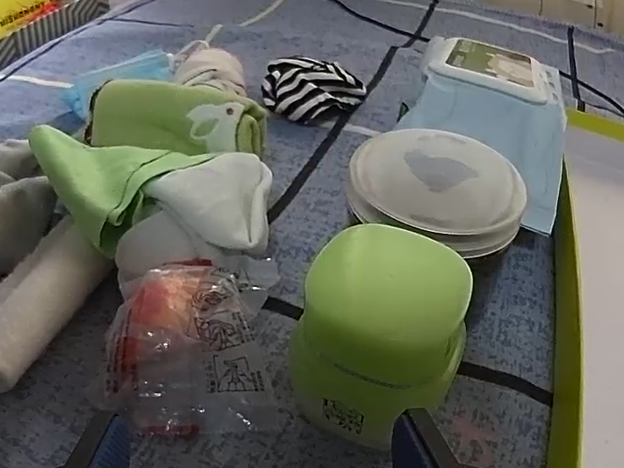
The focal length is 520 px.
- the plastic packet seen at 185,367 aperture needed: 54 millimetres.
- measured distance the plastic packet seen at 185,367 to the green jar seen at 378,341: 72 millimetres.
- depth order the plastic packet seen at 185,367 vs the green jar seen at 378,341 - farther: The plastic packet.
